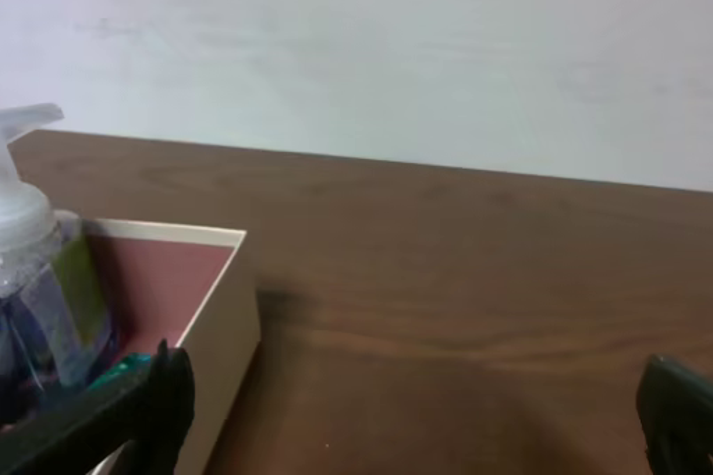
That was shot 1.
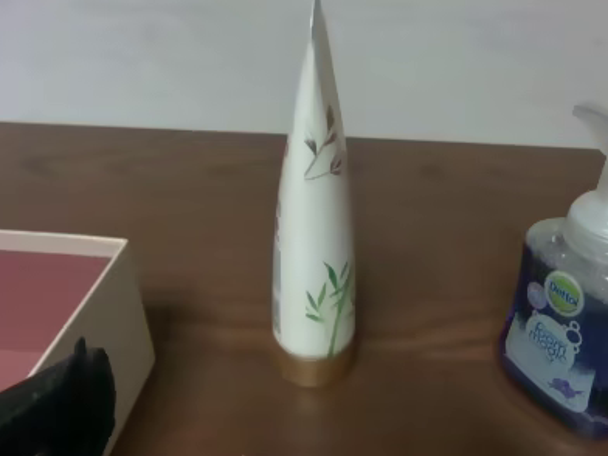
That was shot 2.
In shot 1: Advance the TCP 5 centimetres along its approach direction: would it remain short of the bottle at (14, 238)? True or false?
true
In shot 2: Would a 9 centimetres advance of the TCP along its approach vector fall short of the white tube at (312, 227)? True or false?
true
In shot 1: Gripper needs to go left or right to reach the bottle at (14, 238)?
left
